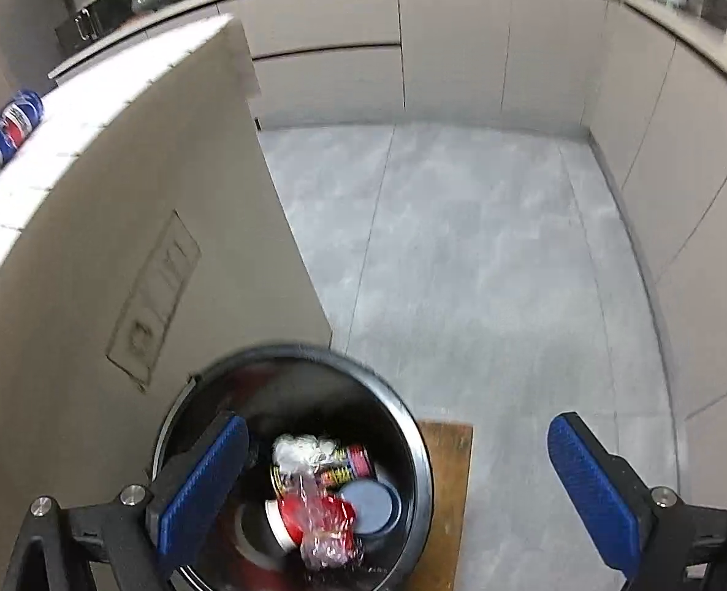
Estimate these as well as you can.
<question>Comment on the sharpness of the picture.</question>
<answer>Slightly blurry and soft</answer>
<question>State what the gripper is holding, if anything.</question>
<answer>Nothing; the jaws are empty</answer>
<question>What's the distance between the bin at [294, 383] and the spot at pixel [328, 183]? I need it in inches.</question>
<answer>about 48.1 inches</answer>
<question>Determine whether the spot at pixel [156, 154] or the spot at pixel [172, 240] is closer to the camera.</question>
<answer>the spot at pixel [156, 154]</answer>
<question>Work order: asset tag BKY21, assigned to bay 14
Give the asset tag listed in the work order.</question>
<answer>The asset tag listed is BKY21.</answer>
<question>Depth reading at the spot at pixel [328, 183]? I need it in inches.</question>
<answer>about 57.6 inches</answer>
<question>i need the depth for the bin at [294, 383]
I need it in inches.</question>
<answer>about 14.4 inches</answer>
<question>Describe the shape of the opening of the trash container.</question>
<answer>The opening of the container is round.</answer>
